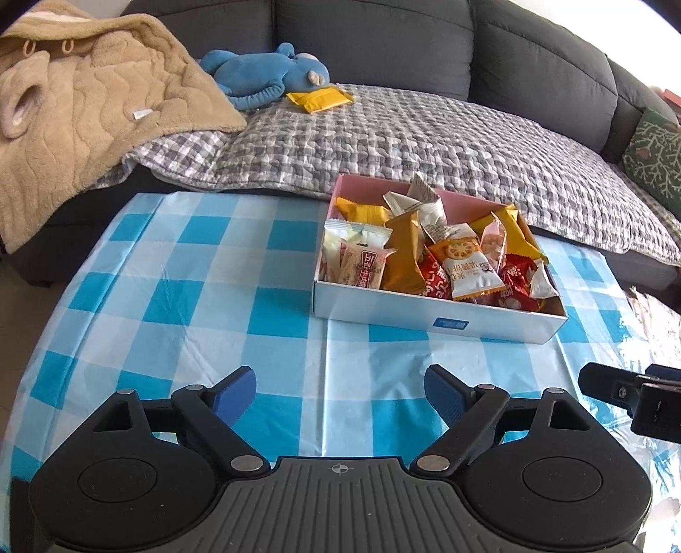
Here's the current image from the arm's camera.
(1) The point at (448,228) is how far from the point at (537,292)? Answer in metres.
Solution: Approximately 0.114 m.
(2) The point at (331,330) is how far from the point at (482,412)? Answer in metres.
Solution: Approximately 0.212 m.
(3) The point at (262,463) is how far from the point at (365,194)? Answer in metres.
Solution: Approximately 0.381 m.
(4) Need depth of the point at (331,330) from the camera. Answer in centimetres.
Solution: Maybe 28.7 cm.
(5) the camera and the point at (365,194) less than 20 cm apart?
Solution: No
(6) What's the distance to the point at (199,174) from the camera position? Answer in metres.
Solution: That's 0.413 m.
